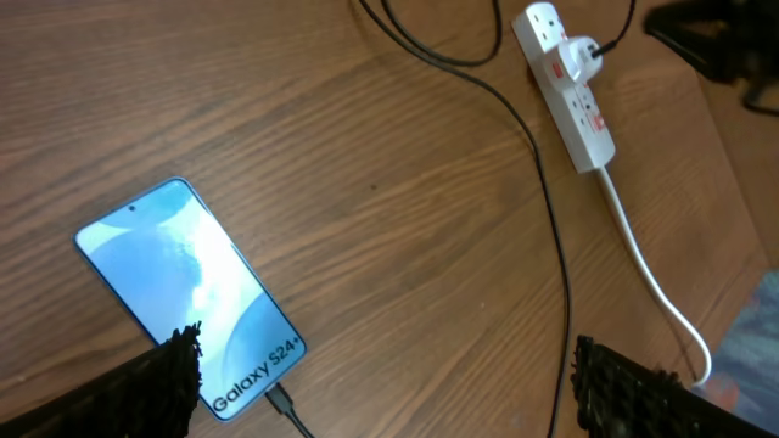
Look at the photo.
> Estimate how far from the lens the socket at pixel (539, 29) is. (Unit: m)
Approximately 0.453 meters.
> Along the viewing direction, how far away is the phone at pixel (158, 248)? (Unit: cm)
The phone at pixel (158, 248) sits about 25.8 centimeters away.
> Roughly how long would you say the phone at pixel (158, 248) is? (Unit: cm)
Approximately 15.7 centimeters.
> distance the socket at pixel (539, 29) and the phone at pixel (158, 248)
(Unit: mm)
Around 447 millimeters, point to point.
